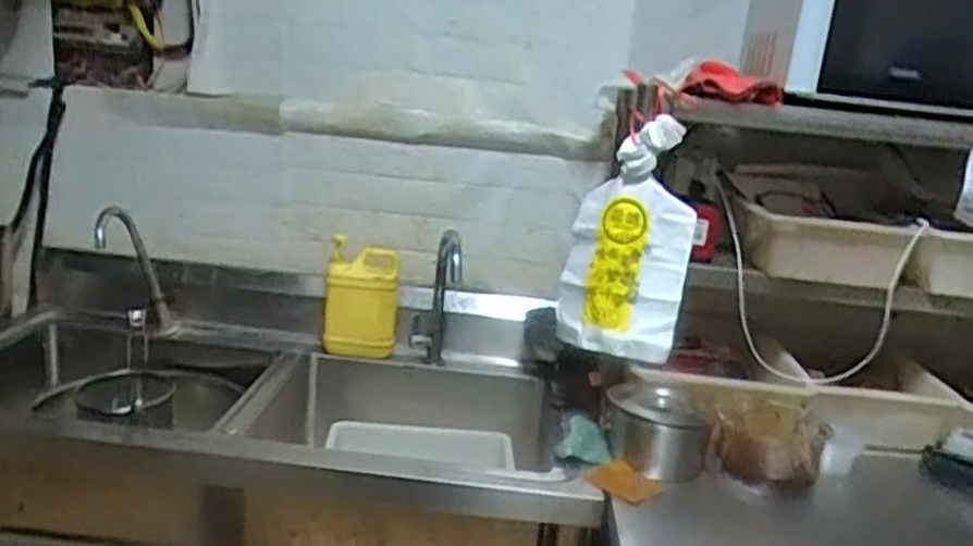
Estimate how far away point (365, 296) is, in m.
1.69
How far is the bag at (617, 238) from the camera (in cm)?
142.4
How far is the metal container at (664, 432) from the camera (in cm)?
133.0
